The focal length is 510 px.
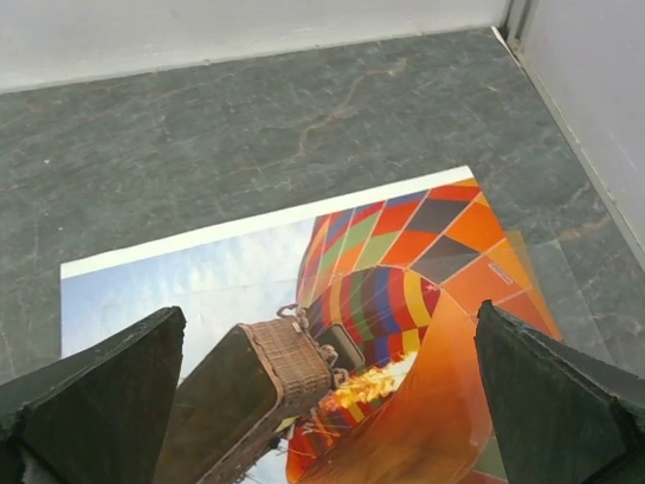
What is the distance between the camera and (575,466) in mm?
86

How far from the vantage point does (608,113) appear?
520mm

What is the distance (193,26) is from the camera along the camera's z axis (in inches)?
24.32

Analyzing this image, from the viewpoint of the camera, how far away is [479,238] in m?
0.463

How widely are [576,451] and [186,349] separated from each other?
0.369m

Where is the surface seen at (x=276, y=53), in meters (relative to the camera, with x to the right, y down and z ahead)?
(-0.056, -0.229, 0.632)

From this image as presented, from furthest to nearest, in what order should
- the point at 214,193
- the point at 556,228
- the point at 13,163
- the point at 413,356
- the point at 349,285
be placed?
the point at 13,163, the point at 214,193, the point at 556,228, the point at 349,285, the point at 413,356

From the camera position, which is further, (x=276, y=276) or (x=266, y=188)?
(x=266, y=188)

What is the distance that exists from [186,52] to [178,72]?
3.4 centimetres

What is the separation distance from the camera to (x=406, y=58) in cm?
62.0

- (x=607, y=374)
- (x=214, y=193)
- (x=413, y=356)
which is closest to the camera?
(x=607, y=374)

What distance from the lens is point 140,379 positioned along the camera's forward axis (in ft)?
0.375

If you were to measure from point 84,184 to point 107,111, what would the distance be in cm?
10.6

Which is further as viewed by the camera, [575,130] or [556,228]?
[575,130]

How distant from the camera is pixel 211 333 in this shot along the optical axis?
424 millimetres

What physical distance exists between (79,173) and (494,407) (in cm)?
51.2

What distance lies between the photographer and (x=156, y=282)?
0.454 metres

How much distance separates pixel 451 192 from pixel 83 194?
0.365 meters

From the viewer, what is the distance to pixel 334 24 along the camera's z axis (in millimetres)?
641

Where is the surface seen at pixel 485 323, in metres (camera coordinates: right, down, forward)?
(0.045, 0.022, 0.138)

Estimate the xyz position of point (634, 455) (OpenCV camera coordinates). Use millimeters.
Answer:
(44, 30, 69)

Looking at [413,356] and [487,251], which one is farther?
[487,251]

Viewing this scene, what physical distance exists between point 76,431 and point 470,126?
20.87 inches
